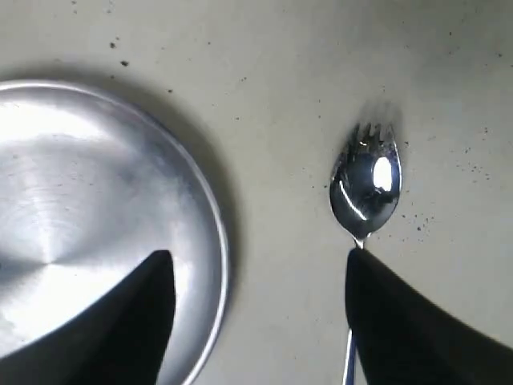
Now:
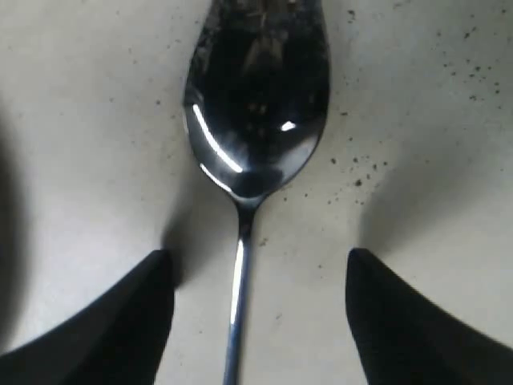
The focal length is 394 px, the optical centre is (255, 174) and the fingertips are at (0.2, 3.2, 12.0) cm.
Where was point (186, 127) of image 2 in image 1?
[328, 198]
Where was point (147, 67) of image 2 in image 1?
[309, 170]
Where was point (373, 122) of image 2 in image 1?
[423, 195]
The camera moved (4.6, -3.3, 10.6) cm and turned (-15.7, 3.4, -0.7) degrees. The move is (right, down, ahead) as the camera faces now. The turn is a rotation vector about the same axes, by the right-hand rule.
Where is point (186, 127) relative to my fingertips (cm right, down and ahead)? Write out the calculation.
Same point in image 1: (328, 198)
Lens distortion: small
With the camera's turn undone = (328, 198) rotated by (15.7, -3.4, 0.7) degrees = (306, 90)
Shift in x = 306 - 186 = 120 px
Pixels from centre = 306 - 255 = 51 px
Depth = (focal length * move right - pixels from centre * move ahead) / shift = (394 * 4.6 - 51 * 10.6) / 120 = (1812.4 - 540.6) / 120 = 1271.8 / 120 = 10.6 cm
Right of the camera = (x - centre x) * depth / focal length = (186 - 255) * 10.6 / 394 = -1.9 cm
Down from the camera = (y - centre y) * depth / focal length = (127 - 174) * 10.6 / 394 = -1.3 cm
From the fingertips = (right, down, depth) - fingertips = (-1.9, -1.3, 10.6) - (0.2, 3.2, 12.0) = (-2.1, -4.5, -1.4) cm
Between the fingers? no
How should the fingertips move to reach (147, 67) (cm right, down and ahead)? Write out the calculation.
Same point in image 1: (309, 170)
Lens distortion: small
With the camera's turn undone = (309, 170) rotated by (15.7, -3.4, 0.7) degrees = (288, 60)
Shift in x = 288 - 147 = 141 px
Pixels from centre = 288 - 255 = 33 px
Depth = (focal length * move right - pixels from centre * move ahead) / shift = (394 * 4.6 - 33 * 10.6) / 141 = (1812.4 - 349.8) / 141 = 1462.6 / 141 = 10.4 cm
Right of the camera = (x - centre x) * depth / focal length = (147 - 255) * 10.4 / 394 = -2.9 cm
Down from the camera = (y - centre y) * depth / focal length = (67 - 174) * 10.4 / 394 = -2.8 cm
From the fingertips = (right, down, depth) - fingertips = (-2.9, -2.8, 10.4) - (0.2, 3.2, 12.0) = (-3.1, -6.0, -1.6) cm
Between the fingers? no
